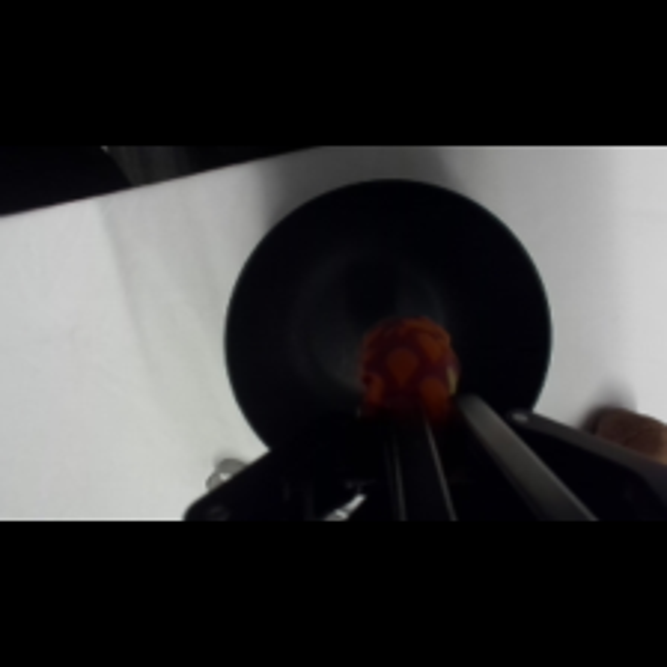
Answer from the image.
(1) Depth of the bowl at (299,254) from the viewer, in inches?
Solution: Roughly 9 in
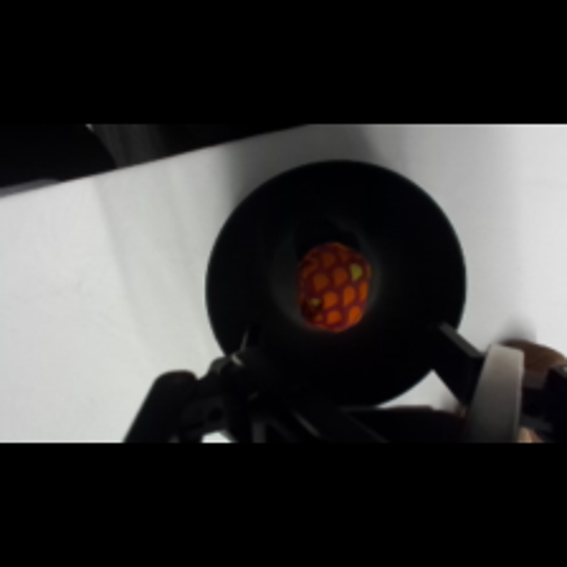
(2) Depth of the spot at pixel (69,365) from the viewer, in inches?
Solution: Roughly 11 in
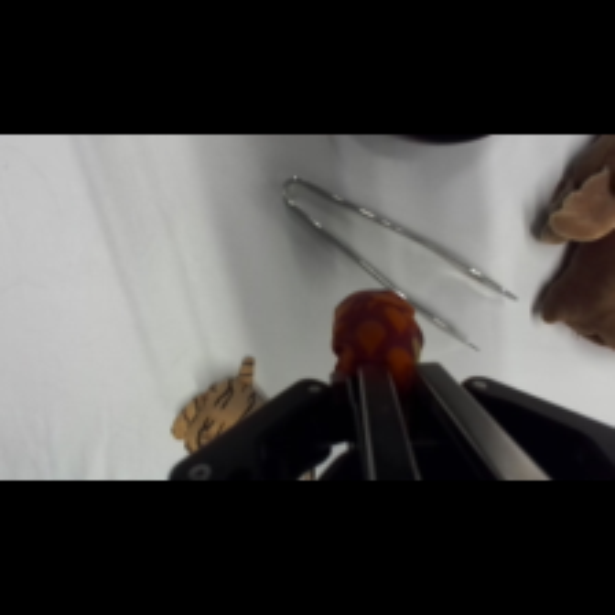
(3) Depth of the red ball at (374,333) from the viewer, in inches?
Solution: Roughly 5 in
